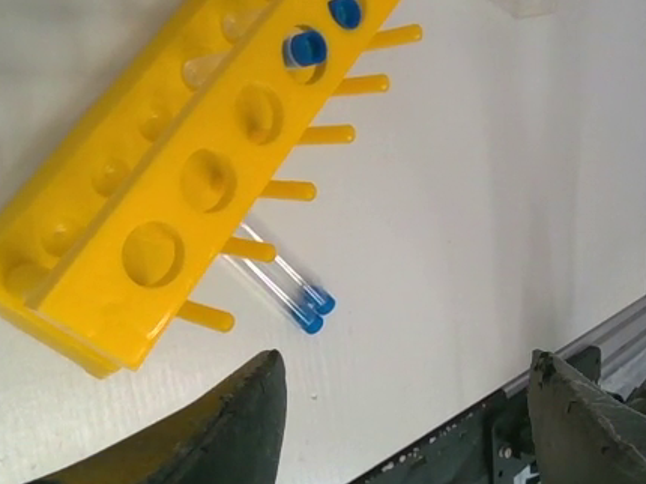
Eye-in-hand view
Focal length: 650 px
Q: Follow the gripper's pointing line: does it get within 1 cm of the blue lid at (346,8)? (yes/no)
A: no
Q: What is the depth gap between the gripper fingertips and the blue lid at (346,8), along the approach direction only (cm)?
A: 17 cm
